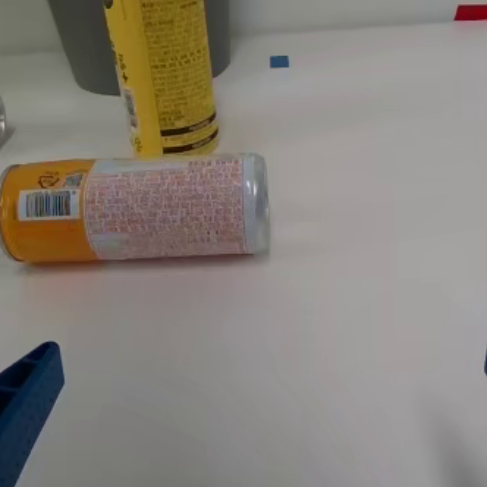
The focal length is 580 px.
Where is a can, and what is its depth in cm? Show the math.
Position in the image: (197, 206)
Edge pixels: (129, 160), (133, 259)
Size in the image = √((133 − 129)² + (259 − 160)²) = 99 px
Actual size ≈ 5.0 cm
Depth = focal length × actual size / size in the image = 580 × 5.0 / 99 = 29.3 cm
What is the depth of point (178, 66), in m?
0.366
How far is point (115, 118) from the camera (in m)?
0.483
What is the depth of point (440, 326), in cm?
25.5
